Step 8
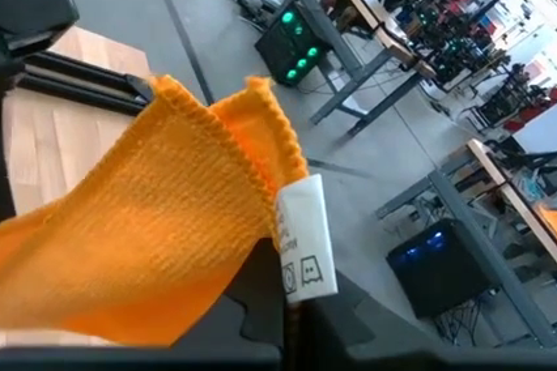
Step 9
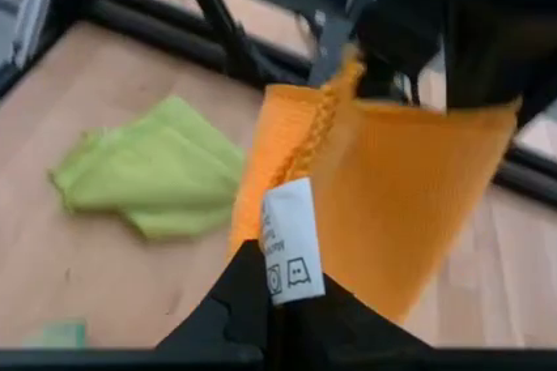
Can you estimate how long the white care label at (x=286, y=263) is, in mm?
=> Maybe 22 mm.
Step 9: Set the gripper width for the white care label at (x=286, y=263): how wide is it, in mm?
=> 10 mm, roughly.
